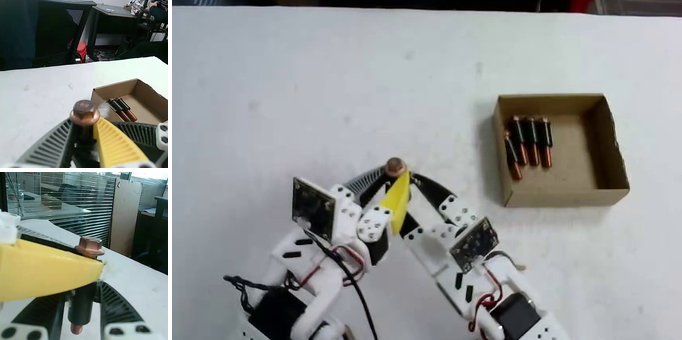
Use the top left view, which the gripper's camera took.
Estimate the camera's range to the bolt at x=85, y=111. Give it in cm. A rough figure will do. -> 11 centimetres
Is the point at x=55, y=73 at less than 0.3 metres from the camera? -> no
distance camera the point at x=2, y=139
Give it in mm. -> 282 millimetres
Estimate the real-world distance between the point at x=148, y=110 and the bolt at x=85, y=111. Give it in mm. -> 338 millimetres
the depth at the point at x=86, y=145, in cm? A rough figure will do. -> 11 centimetres
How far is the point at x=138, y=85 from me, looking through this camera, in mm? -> 433 millimetres
